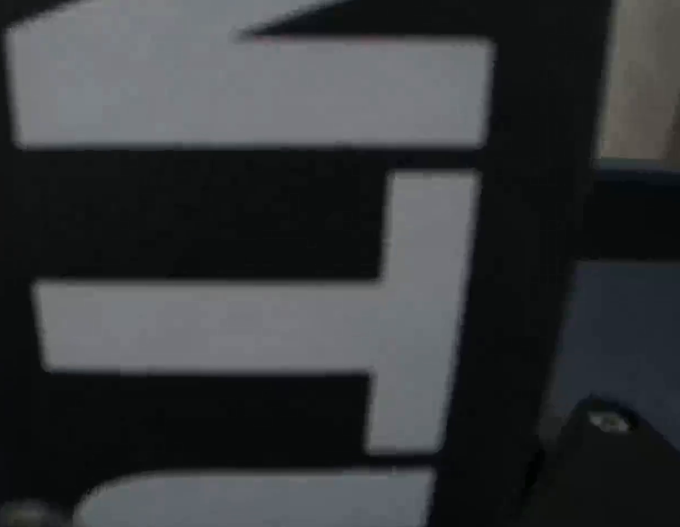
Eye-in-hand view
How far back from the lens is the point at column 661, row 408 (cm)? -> It's 21.8 centimetres away.
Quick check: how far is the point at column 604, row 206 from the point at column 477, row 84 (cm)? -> About 23.5 centimetres apart.
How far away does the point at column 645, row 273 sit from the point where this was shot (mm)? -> That's 287 millimetres.
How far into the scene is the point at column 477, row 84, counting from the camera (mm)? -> It's roughly 58 millimetres from the lens.
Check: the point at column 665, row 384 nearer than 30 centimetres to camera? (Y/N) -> Y
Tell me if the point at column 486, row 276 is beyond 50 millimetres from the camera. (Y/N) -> Y
